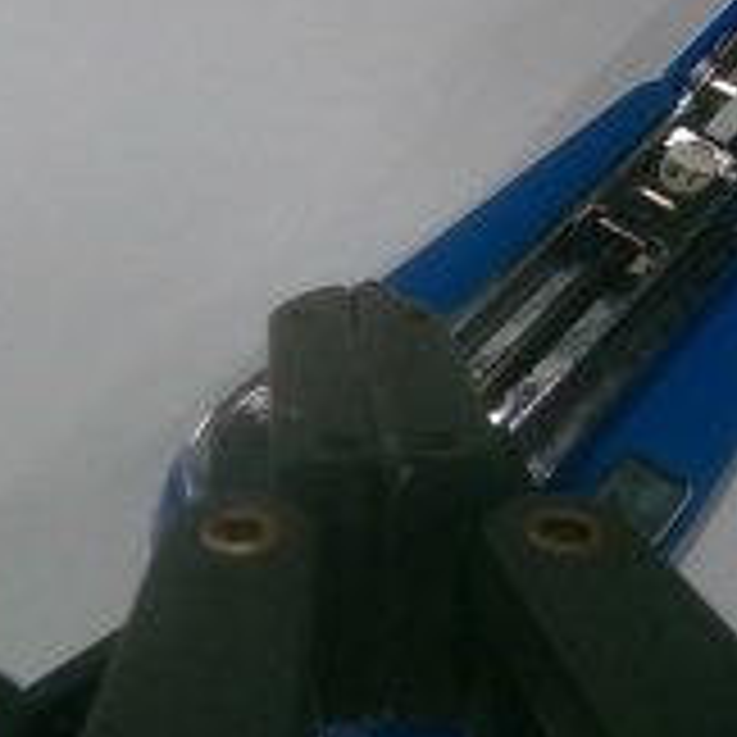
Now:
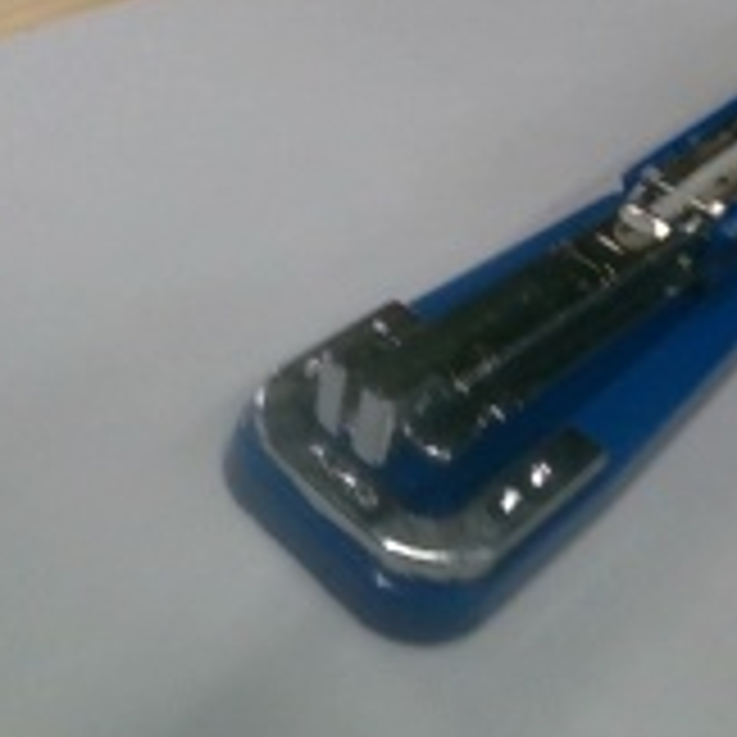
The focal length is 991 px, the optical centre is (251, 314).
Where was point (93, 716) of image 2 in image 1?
out of view
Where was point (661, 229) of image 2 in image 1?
[724, 160]
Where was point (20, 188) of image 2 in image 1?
out of view
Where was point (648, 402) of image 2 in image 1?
[729, 393]
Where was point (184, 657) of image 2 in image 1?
out of view
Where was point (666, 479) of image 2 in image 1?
out of view
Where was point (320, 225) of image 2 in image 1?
[264, 169]
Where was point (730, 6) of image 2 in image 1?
out of view
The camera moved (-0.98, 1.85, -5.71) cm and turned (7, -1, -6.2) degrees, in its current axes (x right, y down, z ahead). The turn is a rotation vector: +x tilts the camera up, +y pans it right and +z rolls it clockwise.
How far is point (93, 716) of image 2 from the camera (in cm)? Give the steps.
Same point in image 1: out of view, so can't triangulate
Estimated depth ≈ 15.3 cm
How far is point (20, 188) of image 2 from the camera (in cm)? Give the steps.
Same point in image 1: out of view, so can't triangulate
Estimated depth ≈ 25.1 cm
